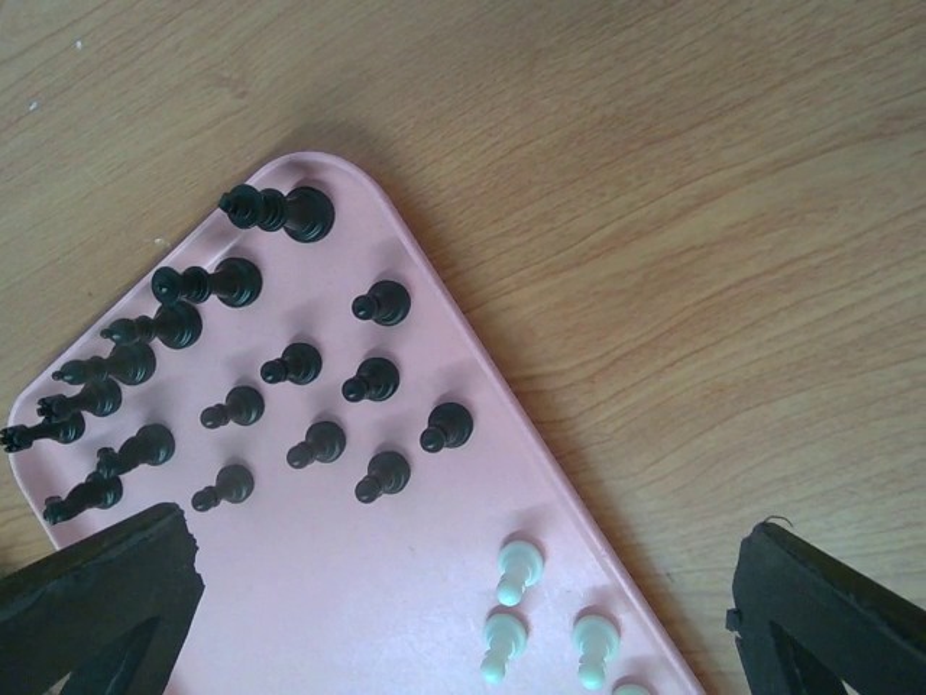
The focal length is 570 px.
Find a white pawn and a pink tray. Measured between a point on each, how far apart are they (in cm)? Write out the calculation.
White pawn: pixel (518, 558), depth ≈ 19.3 cm
Pink tray: pixel (336, 594), depth ≈ 22.5 cm
Gap in the image plane ≈ 7.5 cm
Depth gap = 22.5 − 19.3 = 3.2 cm
Straight-line distance = √(gap in the image plane² + depth gap²) = √(7.5² + 3.2²) = 8.2 cm
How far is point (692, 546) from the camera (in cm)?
18.3
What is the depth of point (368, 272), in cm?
19.9
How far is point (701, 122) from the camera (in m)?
0.164
